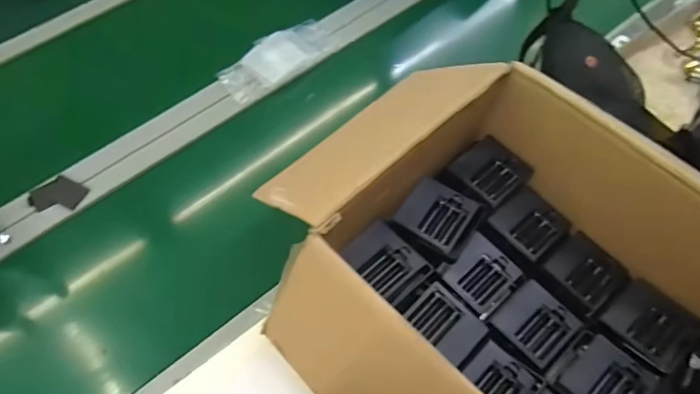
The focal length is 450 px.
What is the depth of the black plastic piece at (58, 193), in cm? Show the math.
Edge pixels: (27, 194), (89, 192)
Actual size ~ 9.9 cm
Size in pixels = sqrt((89 - 27)**2 + (194 - 192)**2) = 62 px
Distance from the camera = focal length * actual size / size in pixels = 450 * 9.9 / 62 = 71.9 cm
